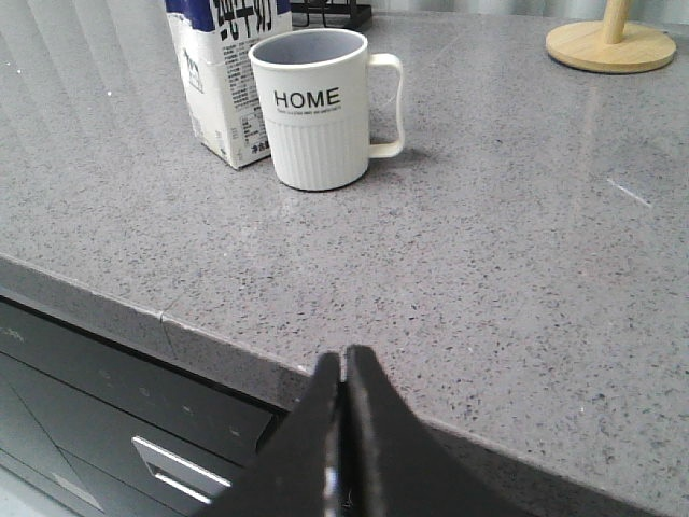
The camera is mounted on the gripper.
Work out how far the point at (181, 470) is from the camera's viewpoint. I need it in m. No need to be exact. Answer in a sentence. I'd estimate 0.52 meters.
Work out how far the point at (89, 327) is from the camera's viewpoint. I need it in m. No need to be exact. Answer in a sentence. I'd estimate 0.36 meters.
Work out how far the point at (245, 326) is from the camera's viewpoint. I need it in m. No need to be exact. Answer in a sentence. I'd estimate 0.28 meters.
